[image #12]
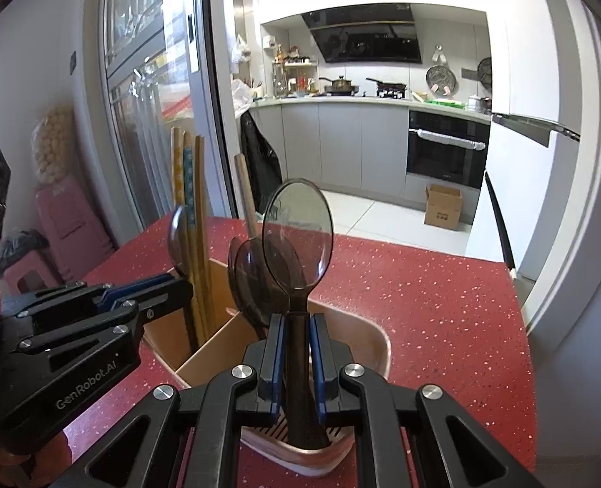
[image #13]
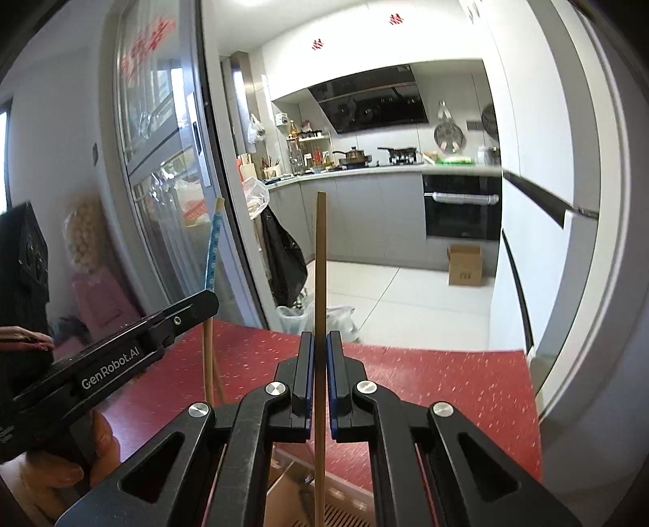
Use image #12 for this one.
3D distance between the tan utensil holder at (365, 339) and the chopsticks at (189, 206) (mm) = 142
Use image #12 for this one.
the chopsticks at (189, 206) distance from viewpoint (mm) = 168
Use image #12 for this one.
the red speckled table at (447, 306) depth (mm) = 287
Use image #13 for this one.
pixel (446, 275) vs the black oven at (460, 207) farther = pixel (446, 275)
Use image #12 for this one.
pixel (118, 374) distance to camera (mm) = 73
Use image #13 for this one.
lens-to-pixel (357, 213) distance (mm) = 1871
